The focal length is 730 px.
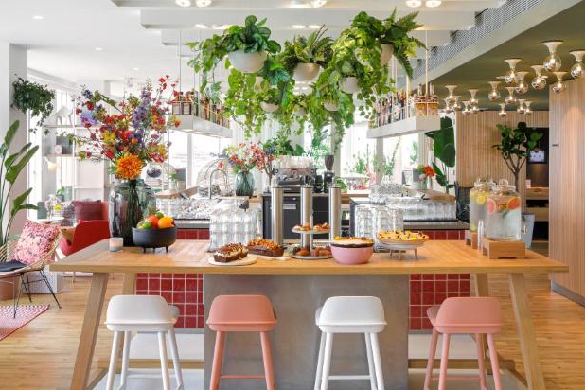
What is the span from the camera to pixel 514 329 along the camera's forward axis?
21.9ft

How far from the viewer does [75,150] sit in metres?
11.3

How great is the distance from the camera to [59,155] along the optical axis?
1057cm

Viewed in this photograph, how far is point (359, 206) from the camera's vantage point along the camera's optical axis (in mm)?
4509

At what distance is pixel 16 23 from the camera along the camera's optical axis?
7.29m

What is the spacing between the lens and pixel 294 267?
389cm

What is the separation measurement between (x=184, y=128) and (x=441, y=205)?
8.15ft

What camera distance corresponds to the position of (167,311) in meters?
3.81

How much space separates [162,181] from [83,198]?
3929 mm

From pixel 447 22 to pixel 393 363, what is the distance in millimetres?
3459

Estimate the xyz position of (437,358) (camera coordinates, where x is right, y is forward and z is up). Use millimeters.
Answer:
(957, 4939, -1081)

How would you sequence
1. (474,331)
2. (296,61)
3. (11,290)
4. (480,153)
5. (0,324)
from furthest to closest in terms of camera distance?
(480,153), (11,290), (0,324), (296,61), (474,331)

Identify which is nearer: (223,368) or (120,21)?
(223,368)

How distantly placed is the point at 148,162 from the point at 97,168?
7.56m

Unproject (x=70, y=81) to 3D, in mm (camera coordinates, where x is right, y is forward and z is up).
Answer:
(-4126, 13222, 2104)

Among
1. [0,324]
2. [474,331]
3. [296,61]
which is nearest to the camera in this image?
[474,331]

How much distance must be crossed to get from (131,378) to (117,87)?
1092cm

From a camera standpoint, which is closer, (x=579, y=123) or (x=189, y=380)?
(x=189, y=380)

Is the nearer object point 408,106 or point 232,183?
point 408,106

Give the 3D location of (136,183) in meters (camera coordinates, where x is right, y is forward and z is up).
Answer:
(-0.96, 4.45, 0.07)

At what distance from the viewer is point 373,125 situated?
866 cm

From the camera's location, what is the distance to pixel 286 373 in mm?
4473

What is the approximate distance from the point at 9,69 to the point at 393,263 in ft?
20.6
